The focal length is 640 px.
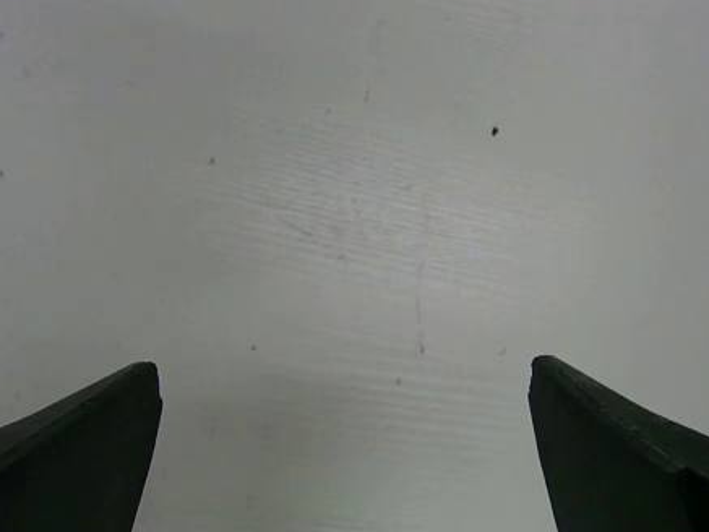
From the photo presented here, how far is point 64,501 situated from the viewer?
3.98 inches

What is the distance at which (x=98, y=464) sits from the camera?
0.113 meters

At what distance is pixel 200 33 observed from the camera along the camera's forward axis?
0.283 m

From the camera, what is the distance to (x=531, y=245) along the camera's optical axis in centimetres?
29.4

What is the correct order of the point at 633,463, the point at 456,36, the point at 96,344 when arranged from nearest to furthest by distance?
the point at 633,463 → the point at 96,344 → the point at 456,36

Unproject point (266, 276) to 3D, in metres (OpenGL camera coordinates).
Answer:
(-0.038, -0.005, -0.281)

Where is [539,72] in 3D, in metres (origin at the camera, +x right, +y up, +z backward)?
(0.086, 0.090, -0.299)

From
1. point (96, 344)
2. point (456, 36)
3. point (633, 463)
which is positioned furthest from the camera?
point (456, 36)

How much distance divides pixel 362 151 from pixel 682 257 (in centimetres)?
16.1

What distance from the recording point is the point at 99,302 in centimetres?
27.3

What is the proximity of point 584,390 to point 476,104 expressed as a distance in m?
0.204

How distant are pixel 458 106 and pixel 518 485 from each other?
0.176 m

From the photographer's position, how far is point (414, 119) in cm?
29.2

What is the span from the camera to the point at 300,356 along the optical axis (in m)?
0.280

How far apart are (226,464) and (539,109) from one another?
0.701ft

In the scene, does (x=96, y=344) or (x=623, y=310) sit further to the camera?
(x=623, y=310)

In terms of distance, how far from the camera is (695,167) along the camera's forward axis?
12.04 inches

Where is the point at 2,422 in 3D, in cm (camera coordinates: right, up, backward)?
(-14.7, -6.5, -26.6)

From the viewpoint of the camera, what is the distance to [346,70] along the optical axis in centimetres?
28.9

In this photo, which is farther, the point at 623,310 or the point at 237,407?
the point at 623,310

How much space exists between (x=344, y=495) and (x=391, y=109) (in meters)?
0.173

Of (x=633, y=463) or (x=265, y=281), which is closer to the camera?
(x=633, y=463)

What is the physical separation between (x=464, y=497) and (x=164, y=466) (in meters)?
0.133
